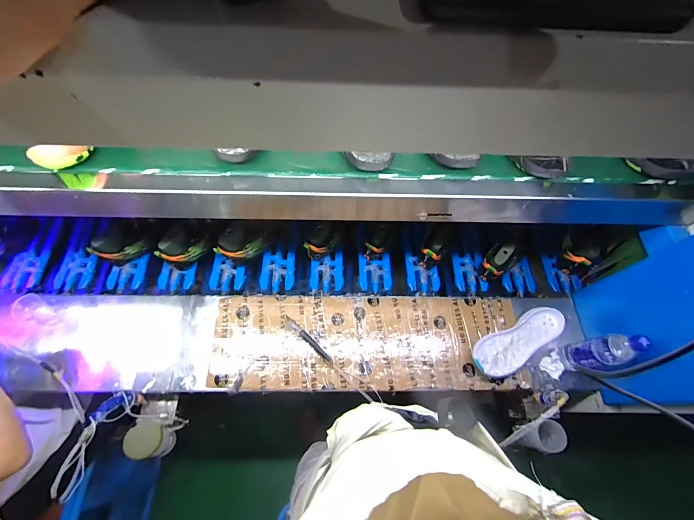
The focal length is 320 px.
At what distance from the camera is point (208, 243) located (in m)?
0.961

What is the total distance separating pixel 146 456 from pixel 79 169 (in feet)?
2.042

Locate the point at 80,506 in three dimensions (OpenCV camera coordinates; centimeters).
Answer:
(-74.3, 68.6, 89.7)

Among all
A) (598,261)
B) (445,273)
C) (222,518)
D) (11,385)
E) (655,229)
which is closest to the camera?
(655,229)

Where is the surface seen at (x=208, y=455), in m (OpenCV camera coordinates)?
(-0.603, 0.854, 1.406)

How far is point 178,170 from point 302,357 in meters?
0.510

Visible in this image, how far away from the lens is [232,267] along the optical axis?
950mm

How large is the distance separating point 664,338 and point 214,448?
1646 millimetres

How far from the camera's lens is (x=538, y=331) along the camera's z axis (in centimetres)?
86.2

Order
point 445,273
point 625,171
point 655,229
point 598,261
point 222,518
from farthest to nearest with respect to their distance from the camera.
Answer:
point 222,518 → point 445,273 → point 598,261 → point 655,229 → point 625,171

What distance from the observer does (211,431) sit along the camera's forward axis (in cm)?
143.2

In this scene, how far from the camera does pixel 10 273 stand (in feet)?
3.038

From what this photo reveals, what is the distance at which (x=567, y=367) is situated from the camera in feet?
2.740

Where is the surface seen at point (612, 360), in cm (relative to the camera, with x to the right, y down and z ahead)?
(59.7, 22.7, 72.6)

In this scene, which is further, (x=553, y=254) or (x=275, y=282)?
(x=553, y=254)

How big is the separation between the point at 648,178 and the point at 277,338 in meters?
0.868

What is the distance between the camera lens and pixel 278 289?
93.3cm

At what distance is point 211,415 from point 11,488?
0.735m

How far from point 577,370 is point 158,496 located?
154.9cm

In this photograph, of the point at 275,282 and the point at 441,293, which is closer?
the point at 275,282

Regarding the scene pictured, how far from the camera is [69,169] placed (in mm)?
548

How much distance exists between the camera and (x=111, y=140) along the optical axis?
0.772 feet

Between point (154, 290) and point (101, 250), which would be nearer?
point (101, 250)
